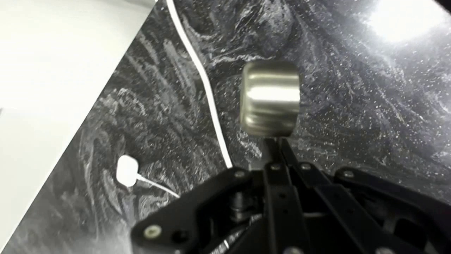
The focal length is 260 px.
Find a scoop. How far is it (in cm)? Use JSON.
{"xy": [271, 99], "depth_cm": 13.1}
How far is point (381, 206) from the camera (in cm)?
10.7
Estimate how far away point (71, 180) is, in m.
0.626
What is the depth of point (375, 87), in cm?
31.9
